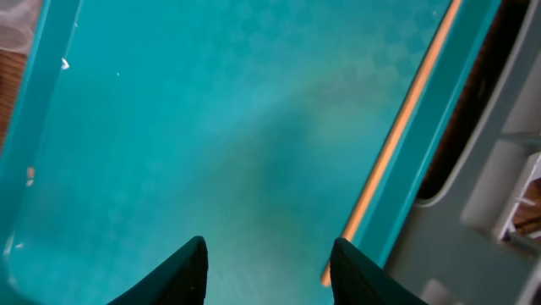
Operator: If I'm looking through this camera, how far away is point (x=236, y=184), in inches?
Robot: 8.5 inches
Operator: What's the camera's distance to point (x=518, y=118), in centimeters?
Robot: 13.5 centimeters
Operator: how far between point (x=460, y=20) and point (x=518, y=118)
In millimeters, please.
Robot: 89 millimeters
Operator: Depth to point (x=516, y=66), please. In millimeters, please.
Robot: 145 millimeters
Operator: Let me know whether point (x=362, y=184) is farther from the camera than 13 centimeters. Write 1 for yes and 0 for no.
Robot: 1
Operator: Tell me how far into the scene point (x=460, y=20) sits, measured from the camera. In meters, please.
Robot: 0.186 meters
